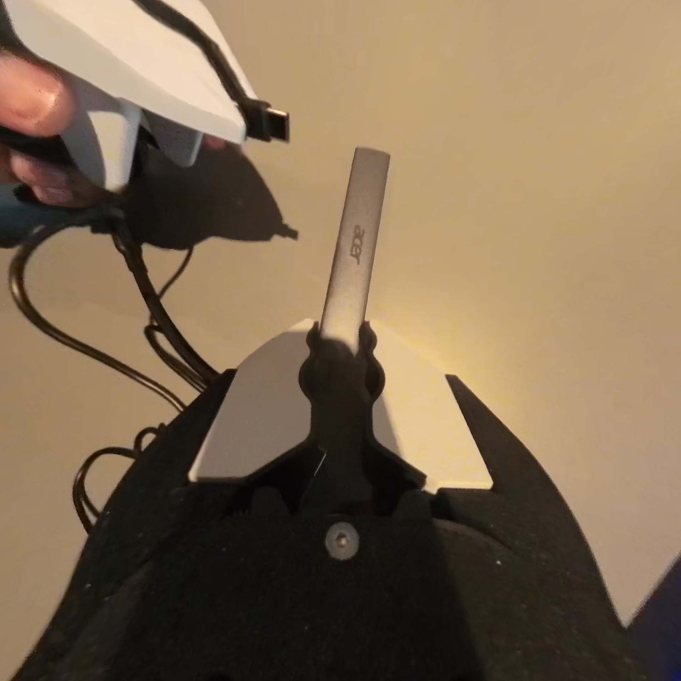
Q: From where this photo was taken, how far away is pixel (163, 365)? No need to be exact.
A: 16 cm
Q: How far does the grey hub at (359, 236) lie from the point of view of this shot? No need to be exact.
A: 15 cm
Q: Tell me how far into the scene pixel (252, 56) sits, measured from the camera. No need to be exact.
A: 19 cm
